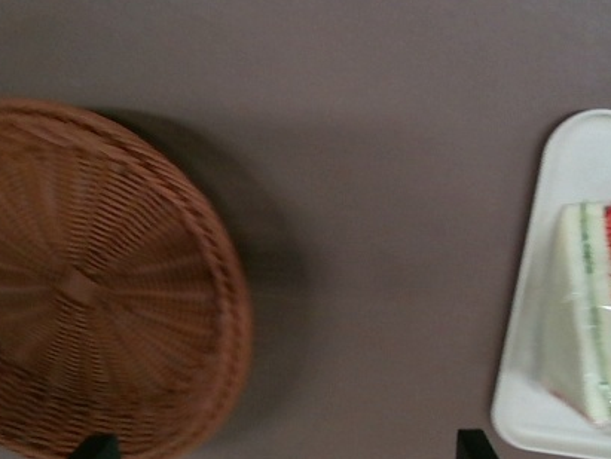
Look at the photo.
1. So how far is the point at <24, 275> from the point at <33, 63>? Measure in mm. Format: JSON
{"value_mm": 164}
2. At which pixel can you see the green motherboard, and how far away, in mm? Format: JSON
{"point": null, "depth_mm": null}
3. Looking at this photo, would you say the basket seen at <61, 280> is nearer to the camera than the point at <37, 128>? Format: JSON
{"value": false}
